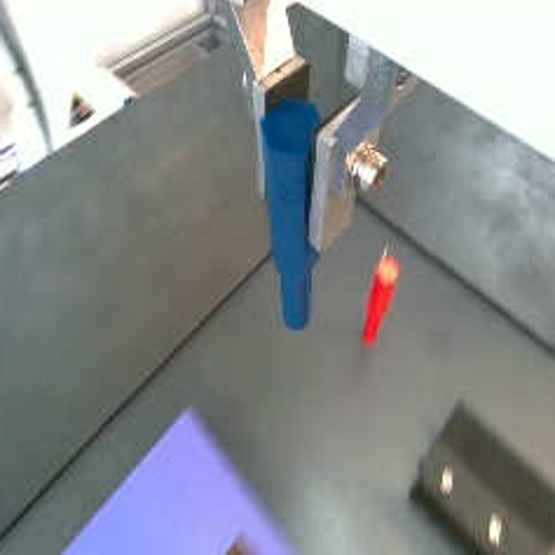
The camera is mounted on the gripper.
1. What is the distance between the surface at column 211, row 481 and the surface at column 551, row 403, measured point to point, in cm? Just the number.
38.8
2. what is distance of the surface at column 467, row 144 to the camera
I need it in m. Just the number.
0.493
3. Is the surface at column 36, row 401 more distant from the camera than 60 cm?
nope
